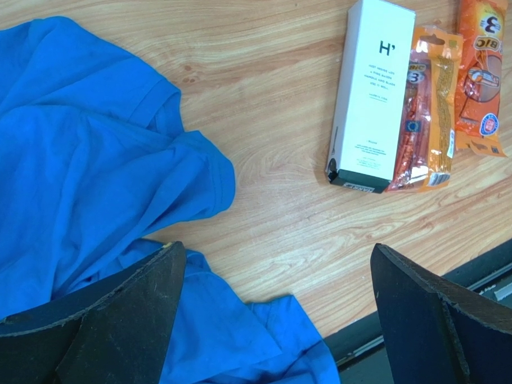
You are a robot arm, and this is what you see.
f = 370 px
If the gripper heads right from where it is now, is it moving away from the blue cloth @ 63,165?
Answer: Yep
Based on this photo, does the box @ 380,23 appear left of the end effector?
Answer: Nope
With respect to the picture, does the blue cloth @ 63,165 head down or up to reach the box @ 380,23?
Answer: up
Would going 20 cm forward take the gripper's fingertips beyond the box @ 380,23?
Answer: Nope
